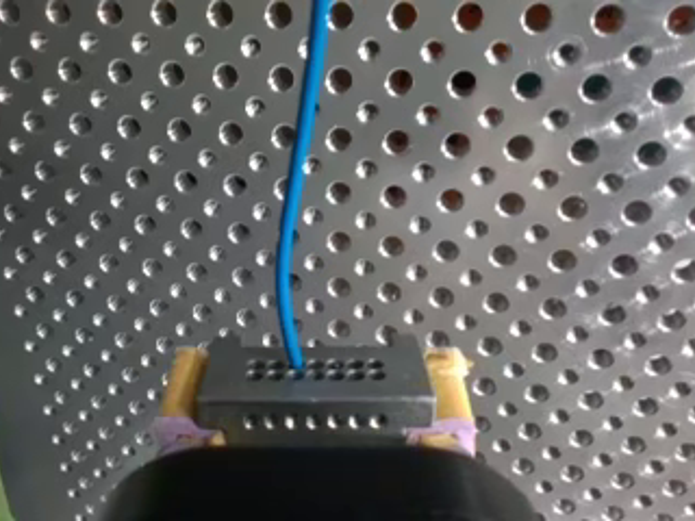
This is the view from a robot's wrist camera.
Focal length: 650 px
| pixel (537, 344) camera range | 25.7 cm |
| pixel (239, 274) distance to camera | 27.0 cm |
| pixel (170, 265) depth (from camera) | 27.1 cm |
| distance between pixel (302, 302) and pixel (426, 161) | 7.8 cm |
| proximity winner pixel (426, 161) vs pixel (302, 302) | Pixel (426, 161) |
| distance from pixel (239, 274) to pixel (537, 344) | 12.2 cm |
